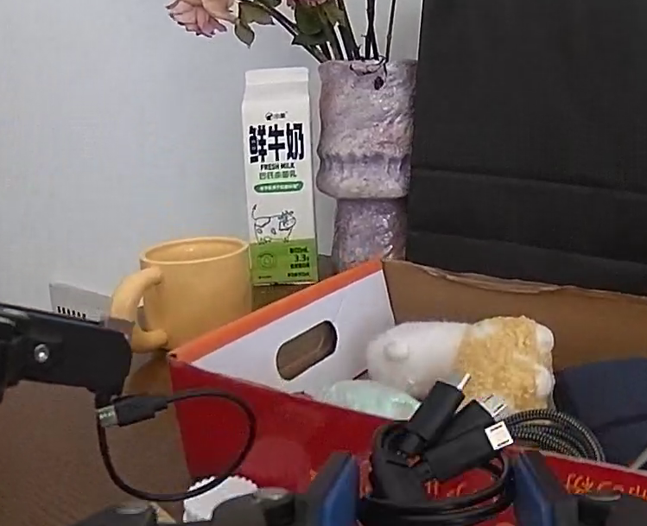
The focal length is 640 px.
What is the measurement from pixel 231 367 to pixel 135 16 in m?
0.893

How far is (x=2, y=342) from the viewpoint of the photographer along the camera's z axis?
0.357 feet

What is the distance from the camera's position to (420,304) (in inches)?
19.28

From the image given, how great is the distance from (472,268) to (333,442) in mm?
387

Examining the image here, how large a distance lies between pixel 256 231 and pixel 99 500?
413 millimetres

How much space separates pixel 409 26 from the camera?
0.735 meters

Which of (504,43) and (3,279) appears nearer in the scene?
(504,43)

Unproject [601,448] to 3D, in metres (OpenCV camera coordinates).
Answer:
(0.132, 0.089, 0.279)

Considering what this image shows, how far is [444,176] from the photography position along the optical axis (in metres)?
0.627

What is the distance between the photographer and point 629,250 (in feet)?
1.704

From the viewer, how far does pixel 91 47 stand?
1.134 meters

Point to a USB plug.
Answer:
(133,411)

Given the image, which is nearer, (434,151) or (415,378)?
(415,378)

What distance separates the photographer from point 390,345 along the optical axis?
1.306ft

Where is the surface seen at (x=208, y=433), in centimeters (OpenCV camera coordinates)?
(-6.0, 8.5, 31.7)

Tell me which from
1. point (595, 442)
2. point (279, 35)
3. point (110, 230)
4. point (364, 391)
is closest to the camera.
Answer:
point (595, 442)

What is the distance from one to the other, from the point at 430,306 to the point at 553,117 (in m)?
0.216

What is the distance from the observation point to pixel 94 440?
1.257 feet

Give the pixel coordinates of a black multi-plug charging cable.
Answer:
(435, 491)
